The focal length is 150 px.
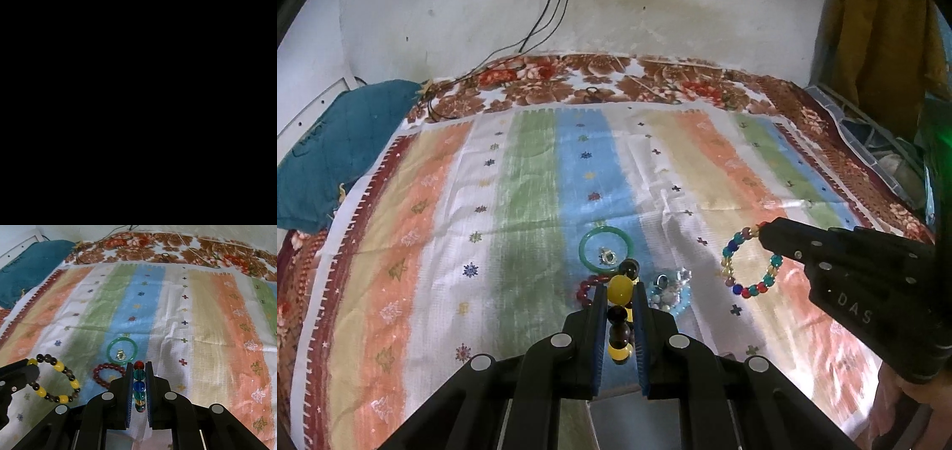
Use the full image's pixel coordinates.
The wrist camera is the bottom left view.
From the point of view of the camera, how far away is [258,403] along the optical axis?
219mm

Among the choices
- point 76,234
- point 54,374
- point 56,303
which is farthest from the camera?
point 76,234

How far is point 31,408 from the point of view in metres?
0.249

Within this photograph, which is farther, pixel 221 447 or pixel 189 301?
pixel 189 301

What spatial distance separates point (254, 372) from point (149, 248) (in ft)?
2.426

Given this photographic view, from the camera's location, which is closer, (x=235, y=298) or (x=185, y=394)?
(x=185, y=394)

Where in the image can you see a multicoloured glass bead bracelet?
(139, 384)

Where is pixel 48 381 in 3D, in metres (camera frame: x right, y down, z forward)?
(-0.215, 0.107, 0.300)

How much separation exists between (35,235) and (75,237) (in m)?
0.391

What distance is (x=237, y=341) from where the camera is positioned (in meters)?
0.321

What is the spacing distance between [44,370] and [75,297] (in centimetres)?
29.3

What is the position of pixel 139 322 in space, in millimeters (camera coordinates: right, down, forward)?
(4, -41, 397)

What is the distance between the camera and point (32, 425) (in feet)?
0.734

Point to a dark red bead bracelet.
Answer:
[107, 373]

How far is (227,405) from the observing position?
0.776 feet

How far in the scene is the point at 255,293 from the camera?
440 millimetres

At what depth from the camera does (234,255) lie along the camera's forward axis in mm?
577

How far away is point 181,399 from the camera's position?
0.076 metres

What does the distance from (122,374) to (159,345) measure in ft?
0.353
